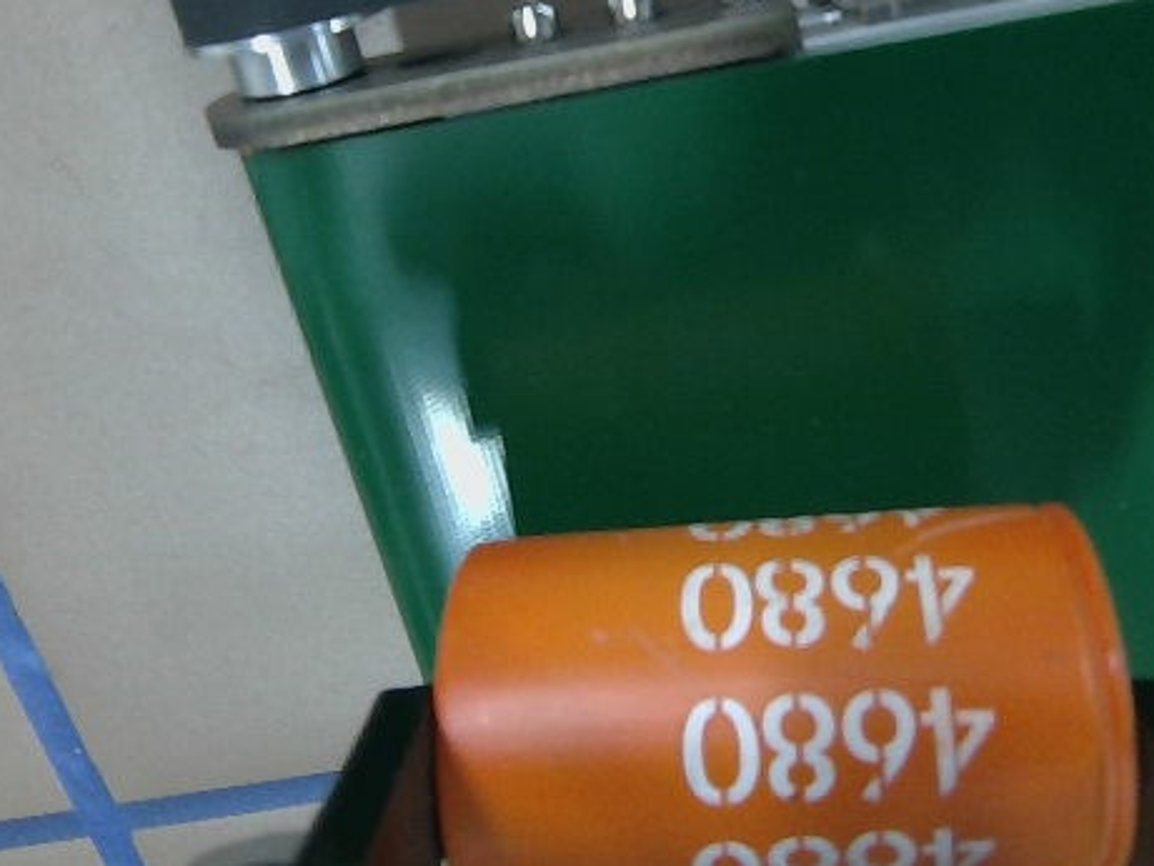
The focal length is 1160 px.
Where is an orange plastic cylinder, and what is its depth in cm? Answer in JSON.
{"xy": [864, 697], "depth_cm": 12.9}
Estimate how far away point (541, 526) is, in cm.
17.8
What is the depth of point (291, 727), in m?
0.29
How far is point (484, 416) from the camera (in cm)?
17.0
